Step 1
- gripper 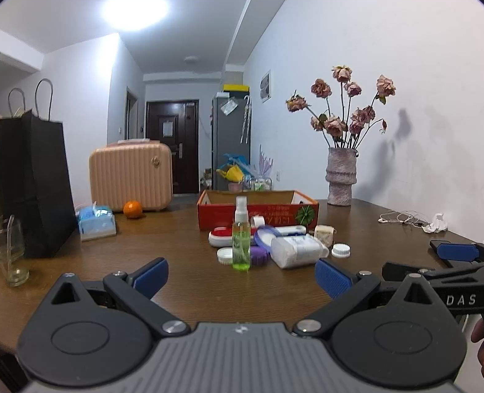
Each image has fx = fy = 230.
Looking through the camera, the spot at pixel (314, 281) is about 350mm away.
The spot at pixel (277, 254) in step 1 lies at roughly 413mm from the camera.
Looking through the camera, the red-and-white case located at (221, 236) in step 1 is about 487mm away.
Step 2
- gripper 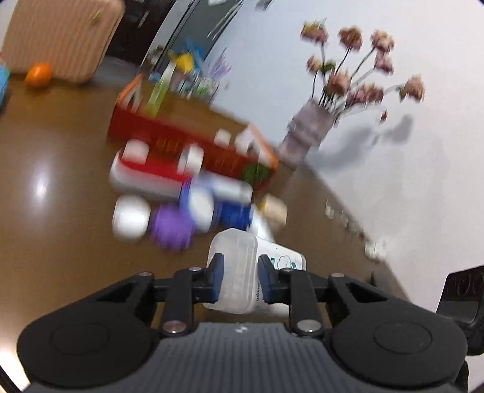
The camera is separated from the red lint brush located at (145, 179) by 274mm.
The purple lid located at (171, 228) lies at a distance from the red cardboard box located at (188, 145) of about 181mm.
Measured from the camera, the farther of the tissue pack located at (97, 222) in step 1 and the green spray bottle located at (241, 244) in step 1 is the tissue pack.
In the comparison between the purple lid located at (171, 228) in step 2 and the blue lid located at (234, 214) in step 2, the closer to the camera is the purple lid.
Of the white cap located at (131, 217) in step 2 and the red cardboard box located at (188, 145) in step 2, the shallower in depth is the white cap.
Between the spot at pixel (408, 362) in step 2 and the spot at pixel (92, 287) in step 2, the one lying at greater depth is the spot at pixel (92, 287) in step 2.
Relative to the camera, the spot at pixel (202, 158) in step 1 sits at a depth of 4995mm.
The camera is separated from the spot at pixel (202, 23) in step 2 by 2304mm.
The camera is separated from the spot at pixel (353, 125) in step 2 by 835mm.
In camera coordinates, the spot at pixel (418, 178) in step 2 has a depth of 589mm.
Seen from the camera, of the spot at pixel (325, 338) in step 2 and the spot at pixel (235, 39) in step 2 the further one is the spot at pixel (235, 39) in step 2.
